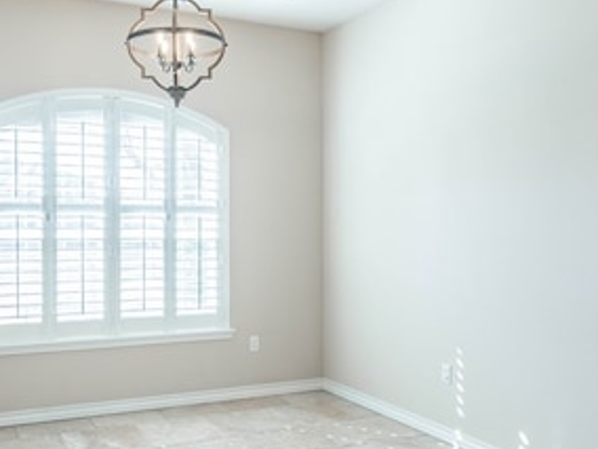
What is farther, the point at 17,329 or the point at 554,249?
the point at 17,329

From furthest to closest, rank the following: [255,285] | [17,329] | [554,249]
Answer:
[255,285] → [17,329] → [554,249]

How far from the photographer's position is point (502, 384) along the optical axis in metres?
3.99

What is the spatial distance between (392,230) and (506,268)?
1.14 m

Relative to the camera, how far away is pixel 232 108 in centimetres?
538

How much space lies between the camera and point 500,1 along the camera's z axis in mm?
4018

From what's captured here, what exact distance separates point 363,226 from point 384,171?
1.59ft

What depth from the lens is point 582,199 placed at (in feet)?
11.6

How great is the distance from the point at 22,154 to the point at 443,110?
287cm

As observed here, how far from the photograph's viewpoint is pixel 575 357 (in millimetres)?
3548

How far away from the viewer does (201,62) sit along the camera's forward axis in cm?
516

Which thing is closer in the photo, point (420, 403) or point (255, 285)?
point (420, 403)

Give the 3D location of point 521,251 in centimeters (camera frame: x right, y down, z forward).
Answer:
(122, 16, 387)

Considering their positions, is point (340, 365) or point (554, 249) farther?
point (340, 365)

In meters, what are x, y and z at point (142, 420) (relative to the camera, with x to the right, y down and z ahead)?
(-1.13, 1.40, 4.73)

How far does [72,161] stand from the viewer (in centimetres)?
477

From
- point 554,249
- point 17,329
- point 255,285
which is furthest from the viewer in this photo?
point 255,285

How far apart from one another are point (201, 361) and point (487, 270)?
7.70 feet

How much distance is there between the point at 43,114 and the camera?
4674 mm

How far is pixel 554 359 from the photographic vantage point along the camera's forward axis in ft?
12.0

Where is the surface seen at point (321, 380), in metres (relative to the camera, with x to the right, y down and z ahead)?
(0.18, 1.33, 5.78)

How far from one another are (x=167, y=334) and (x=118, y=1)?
98.5 inches

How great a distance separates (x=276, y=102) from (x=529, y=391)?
9.80ft
